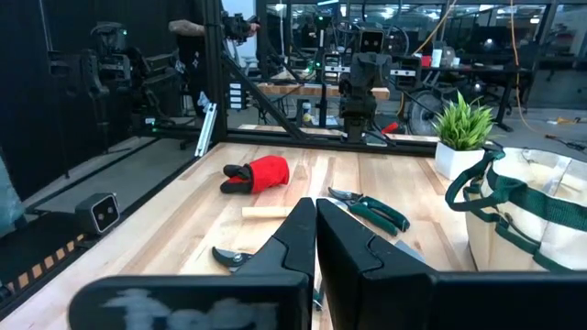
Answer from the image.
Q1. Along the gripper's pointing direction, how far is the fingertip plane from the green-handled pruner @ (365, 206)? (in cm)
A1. 33.2 centimetres.

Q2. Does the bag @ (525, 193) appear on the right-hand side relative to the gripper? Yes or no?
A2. Yes.

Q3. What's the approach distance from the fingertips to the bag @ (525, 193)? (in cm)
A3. 13.5 centimetres.

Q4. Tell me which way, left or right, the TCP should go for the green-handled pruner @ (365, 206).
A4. Right.

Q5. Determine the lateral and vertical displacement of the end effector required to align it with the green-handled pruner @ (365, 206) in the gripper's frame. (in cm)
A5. Right 10.8 centimetres / down 17.9 centimetres.

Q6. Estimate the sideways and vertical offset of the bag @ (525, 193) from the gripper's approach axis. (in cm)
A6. Right 19.2 centimetres / down 5.9 centimetres.

